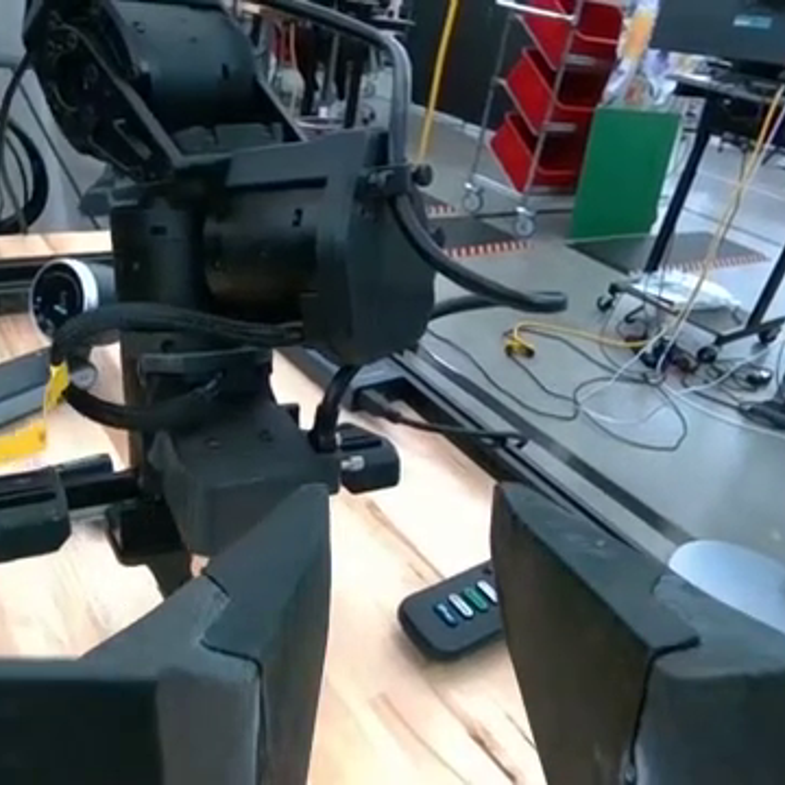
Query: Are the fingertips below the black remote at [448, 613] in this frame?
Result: No.
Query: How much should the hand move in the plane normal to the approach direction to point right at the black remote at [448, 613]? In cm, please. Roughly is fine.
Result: Shift 4 cm to the right and 17 cm down.
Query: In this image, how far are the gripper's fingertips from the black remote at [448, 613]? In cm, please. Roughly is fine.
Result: The black remote at [448, 613] is 27 cm away.
